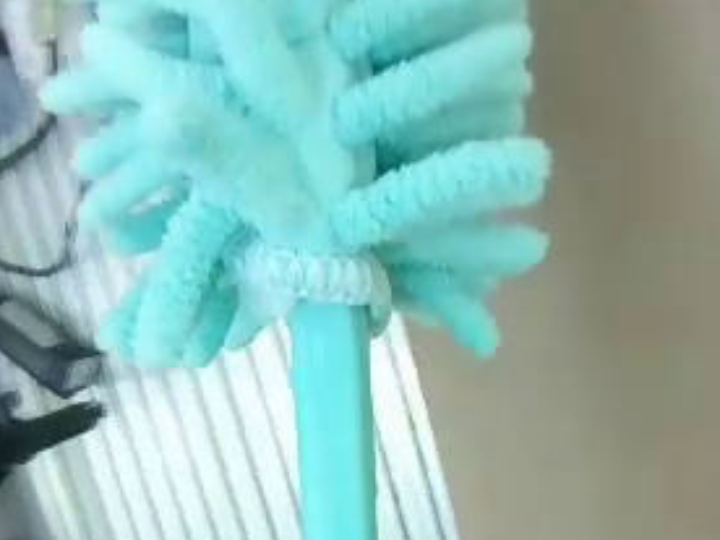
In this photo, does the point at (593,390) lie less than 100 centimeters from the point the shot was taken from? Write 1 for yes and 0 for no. 1
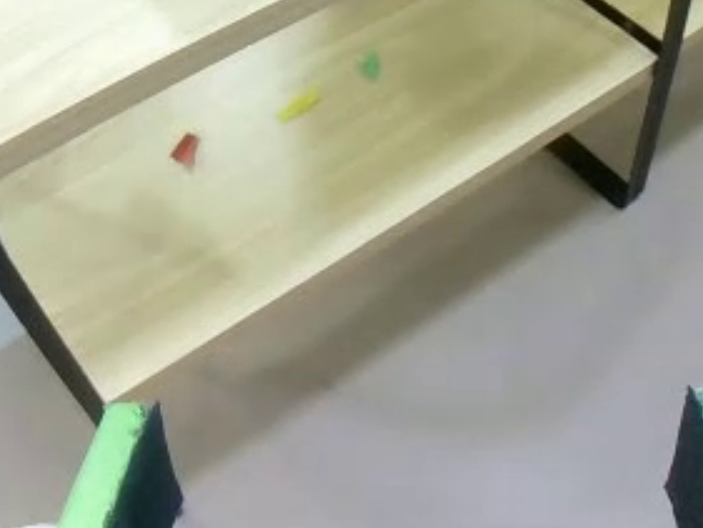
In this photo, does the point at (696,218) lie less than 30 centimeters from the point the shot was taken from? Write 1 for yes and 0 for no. 0
